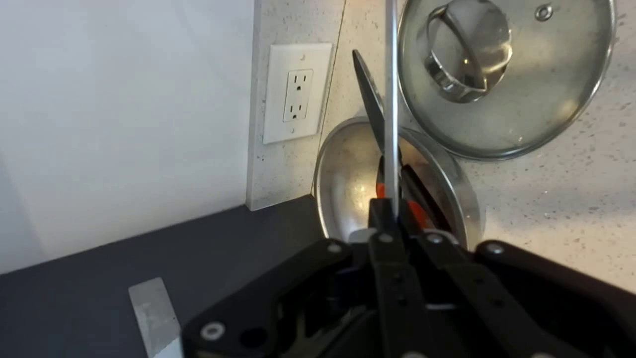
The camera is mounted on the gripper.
[request] At what distance from the camera does the spot at pixel (509, 258) appear? Give it in inches. Leave out the unit.
[reply] 4.5
[request] I'd like the distance from the camera to the spot at pixel (74, 92). Give it in inches. Leave out the unit.
[reply] 12.7
[request] Give me the depth of the serving spoon @ (392, 99). Give it in inches. Leave out the unit.
[reply] 6.0
[request] Depth reading at the spot at pixel (419, 187)? Give it in inches. Leave out the unit.
[reply] 11.5
[request] How far is the spot at pixel (74, 92) from the spot at pixel (298, 269)? Give it in inches. Leave out the unit.
[reply] 12.5
[request] is the spot at pixel (298, 269) behind the spot at pixel (115, 225) depth-wise
Reply YES or NO.
[reply] NO
